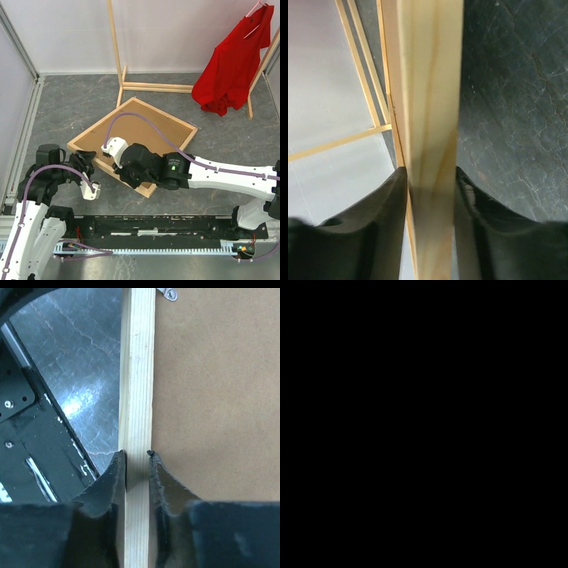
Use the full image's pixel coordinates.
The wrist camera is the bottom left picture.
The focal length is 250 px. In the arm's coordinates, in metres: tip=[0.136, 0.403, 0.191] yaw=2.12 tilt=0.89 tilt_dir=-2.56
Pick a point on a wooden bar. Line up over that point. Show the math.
Wooden bar: at (137, 375)
Going straight down, the gripper lands at: (138, 456)
Gap right in the picture ≈ -0.001 m
Gap up in the picture ≈ 0.050 m
Picture right, in the arm's axes = (cos(yaw), sin(yaw)) = (cos(2.12), sin(2.12)) = (-0.522, 0.853)
Picture up, in the arm's axes = (-sin(yaw), cos(yaw)) = (-0.853, -0.522)
Move = gap right × picture right + gap up × picture up = -0.001 × (-0.522, 0.853) + 0.050 × (-0.853, -0.522) = (-0.042, -0.027) m
New position = tip + move = (0.136, 0.403) + (-0.042, -0.027) = (0.094, 0.376) m
Distance to move = √((-0.042)² + (-0.027)²) = 0.050 m
Lined up to begin with (within 0.02 m)? 0.050 ≥ 0.02, so no
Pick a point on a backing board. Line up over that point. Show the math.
Backing board: at (256, 404)
Going straight down, the gripper lands at: (138, 456)
Gap right in the picture ≈ 0.094 m
Gap up in the picture ≈ 0.037 m
Picture right, in the arm's axes = (cos(yaw), sin(yaw)) = (cos(2.12), sin(2.12)) = (-0.522, 0.853)
Picture up, in the arm's axes = (-sin(yaw), cos(yaw)) = (-0.853, -0.522)
Move = gap right × picture right + gap up × picture up = 0.094 × (-0.522, 0.853) + 0.037 × (-0.853, -0.522) = (-0.081, 0.061) m
New position = tip + move = (0.136, 0.403) + (-0.081, 0.061) = (0.055, 0.464) m
Distance to move = √((-0.081)² + 0.061²) = 0.101 m
Lined up to begin with (within 0.02 m)? 0.101 ≥ 0.02, so no
